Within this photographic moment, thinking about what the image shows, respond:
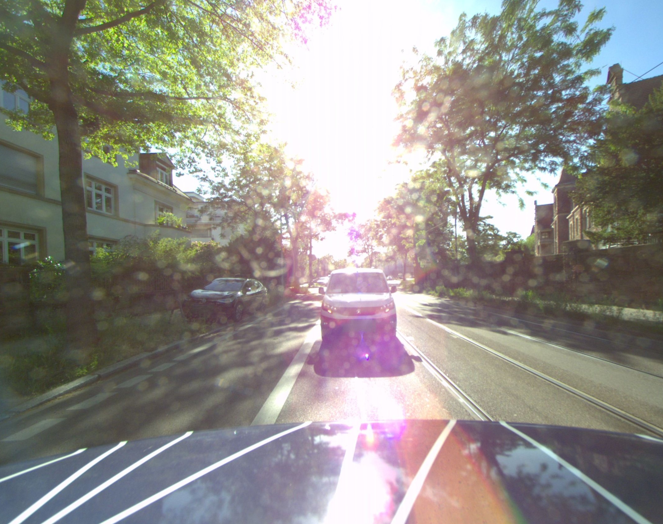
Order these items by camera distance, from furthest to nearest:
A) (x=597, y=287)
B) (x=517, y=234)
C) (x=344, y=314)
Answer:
(x=517, y=234) → (x=597, y=287) → (x=344, y=314)

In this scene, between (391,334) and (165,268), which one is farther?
(165,268)

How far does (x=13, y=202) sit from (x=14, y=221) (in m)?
0.78

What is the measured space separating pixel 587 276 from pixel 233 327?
14.6 meters

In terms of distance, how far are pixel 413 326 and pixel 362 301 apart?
3.30 metres

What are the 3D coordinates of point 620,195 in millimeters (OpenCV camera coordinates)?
(13569, -3103, 12043)

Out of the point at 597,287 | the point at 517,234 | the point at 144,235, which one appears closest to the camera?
the point at 597,287

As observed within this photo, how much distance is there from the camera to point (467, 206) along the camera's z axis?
1426cm

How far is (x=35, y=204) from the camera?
13.6m

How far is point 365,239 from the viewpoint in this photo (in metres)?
75.8

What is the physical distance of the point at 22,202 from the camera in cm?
1316

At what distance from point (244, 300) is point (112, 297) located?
4.31 metres

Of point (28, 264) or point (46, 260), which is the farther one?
point (46, 260)

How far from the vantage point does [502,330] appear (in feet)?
25.8

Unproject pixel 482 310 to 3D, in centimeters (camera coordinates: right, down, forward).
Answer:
(695, 222, 1209)

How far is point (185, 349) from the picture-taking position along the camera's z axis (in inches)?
288

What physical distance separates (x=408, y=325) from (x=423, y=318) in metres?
1.76

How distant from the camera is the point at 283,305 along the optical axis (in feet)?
59.1

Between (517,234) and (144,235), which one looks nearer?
(144,235)

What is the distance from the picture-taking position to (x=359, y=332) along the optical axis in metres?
5.72

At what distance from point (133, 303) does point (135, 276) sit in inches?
43.5

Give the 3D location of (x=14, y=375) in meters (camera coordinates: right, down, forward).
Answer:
(-4.64, 1.69, 4.55)

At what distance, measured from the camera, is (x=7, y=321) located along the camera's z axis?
7.60m
